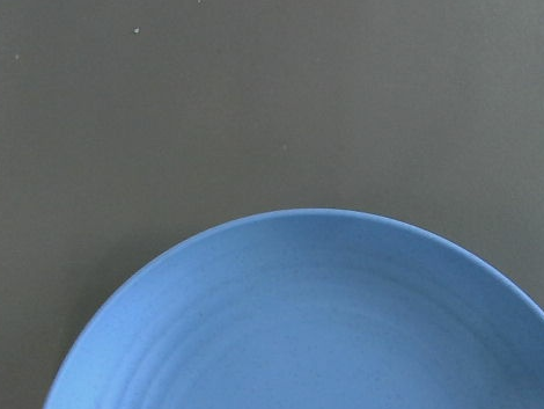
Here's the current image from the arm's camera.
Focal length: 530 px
The spot at [426, 373] — depth? Use mm. Use a full sentence.
=> From the lens, the spot at [426, 373] is about 221 mm away.
The spot at [381, 196] — depth? Use mm. Use a full sentence.
=> From the lens, the spot at [381, 196] is about 242 mm away.
The spot at [108, 205] — depth? Use mm. Use a full sentence.
=> From the lens, the spot at [108, 205] is about 261 mm away.
The spot at [330, 370] — depth? Use mm. Use a full sentence.
=> From the lens, the spot at [330, 370] is about 228 mm away.
The spot at [168, 123] — depth? Use mm. Use a full sentence.
=> From the lens, the spot at [168, 123] is about 264 mm away.
The spot at [504, 408] — depth? Use mm. Use a full sentence.
=> From the lens, the spot at [504, 408] is about 211 mm away.
